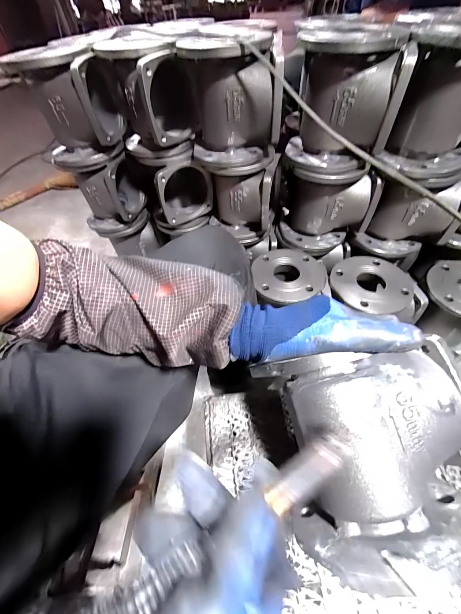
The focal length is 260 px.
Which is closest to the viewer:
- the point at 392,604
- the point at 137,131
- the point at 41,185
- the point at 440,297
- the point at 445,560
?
the point at 445,560

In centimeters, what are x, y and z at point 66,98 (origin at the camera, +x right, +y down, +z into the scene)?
(-34.5, -43.9, 55.7)

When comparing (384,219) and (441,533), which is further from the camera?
(384,219)

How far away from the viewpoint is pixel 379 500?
0.803 ft

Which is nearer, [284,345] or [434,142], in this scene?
[284,345]

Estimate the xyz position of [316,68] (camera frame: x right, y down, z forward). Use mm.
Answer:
(159, -443, 491)

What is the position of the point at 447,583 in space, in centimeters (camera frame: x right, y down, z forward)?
(25.6, 32.7, 31.4)

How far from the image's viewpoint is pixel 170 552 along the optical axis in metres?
0.145

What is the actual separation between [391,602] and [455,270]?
0.628 m

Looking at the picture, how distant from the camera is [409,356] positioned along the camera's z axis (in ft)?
0.988

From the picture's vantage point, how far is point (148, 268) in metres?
0.271

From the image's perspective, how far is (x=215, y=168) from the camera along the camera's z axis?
59.3 centimetres

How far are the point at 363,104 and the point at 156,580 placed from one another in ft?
2.132

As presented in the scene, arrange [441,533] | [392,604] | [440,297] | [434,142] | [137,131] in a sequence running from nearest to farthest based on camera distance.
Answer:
1. [441,533]
2. [392,604]
3. [434,142]
4. [440,297]
5. [137,131]

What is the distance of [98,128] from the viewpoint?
601mm

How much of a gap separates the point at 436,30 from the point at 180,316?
56.0cm

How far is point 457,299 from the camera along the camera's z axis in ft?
1.873

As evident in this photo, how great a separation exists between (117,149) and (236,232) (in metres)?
0.360

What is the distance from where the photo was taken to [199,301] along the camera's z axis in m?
0.235

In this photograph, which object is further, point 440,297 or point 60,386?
point 440,297

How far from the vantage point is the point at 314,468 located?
0.187 metres

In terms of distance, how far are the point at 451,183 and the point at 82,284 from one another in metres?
0.679

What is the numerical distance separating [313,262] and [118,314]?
54.6 cm
